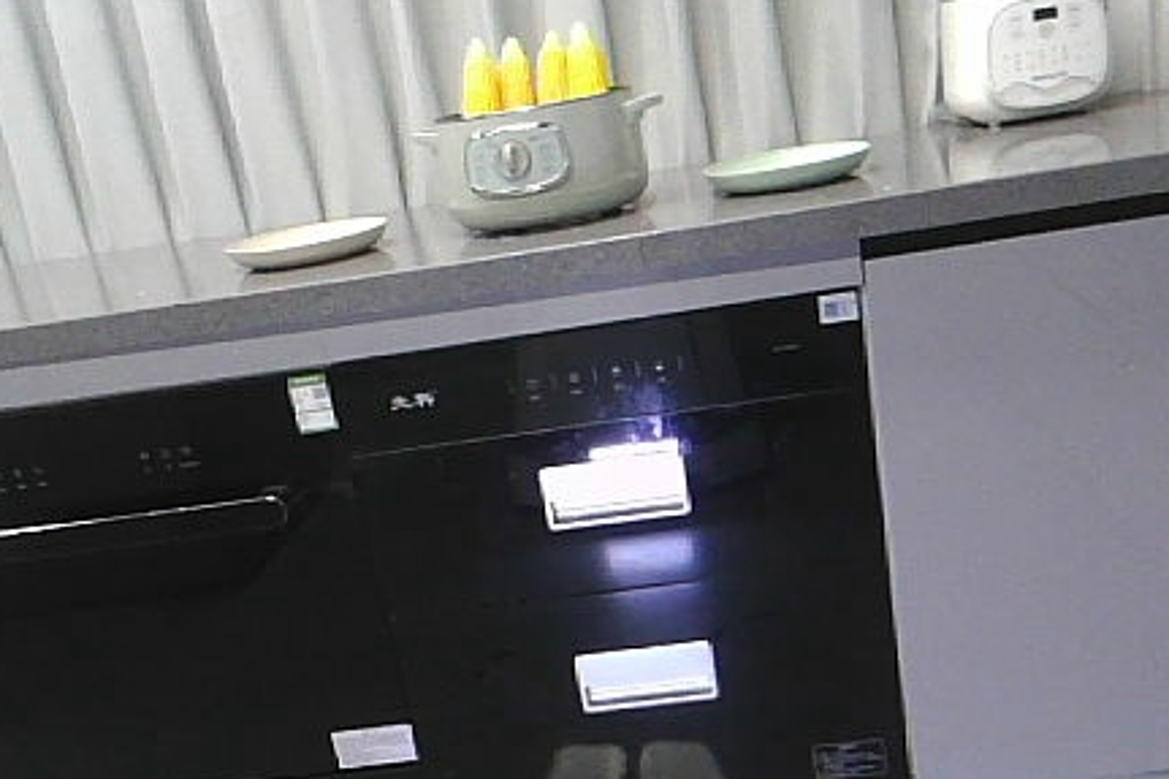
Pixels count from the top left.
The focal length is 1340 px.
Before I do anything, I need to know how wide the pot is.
Probably around 0.12 meters.
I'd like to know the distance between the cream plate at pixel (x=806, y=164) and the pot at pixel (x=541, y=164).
approx 0.29 meters
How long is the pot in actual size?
around 0.23 meters
